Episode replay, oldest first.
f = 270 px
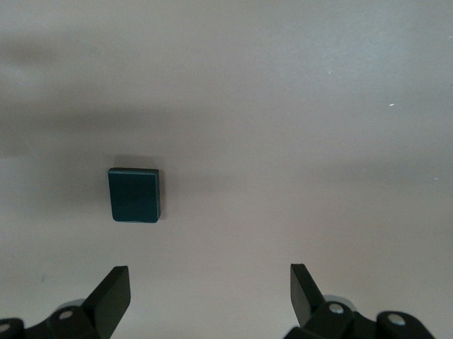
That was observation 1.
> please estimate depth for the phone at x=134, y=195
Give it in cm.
Close to 40 cm.
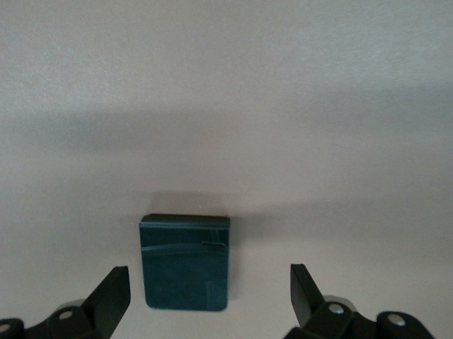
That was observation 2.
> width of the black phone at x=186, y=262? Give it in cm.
roughly 7 cm
